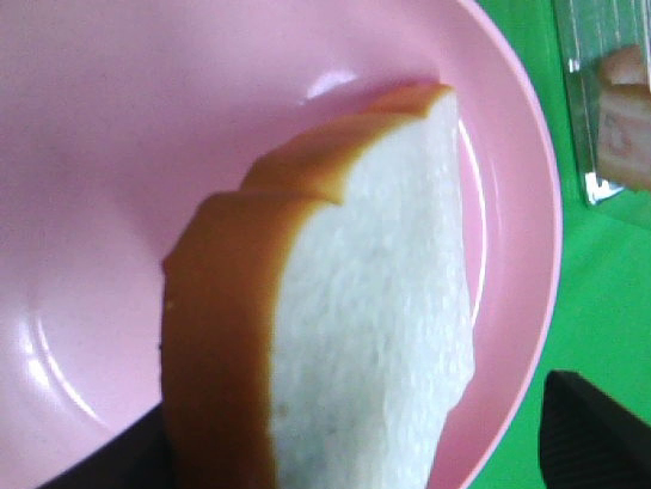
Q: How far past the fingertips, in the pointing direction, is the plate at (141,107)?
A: roughly 58 millimetres
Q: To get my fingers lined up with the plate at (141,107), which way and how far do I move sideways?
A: 61 millimetres to the left
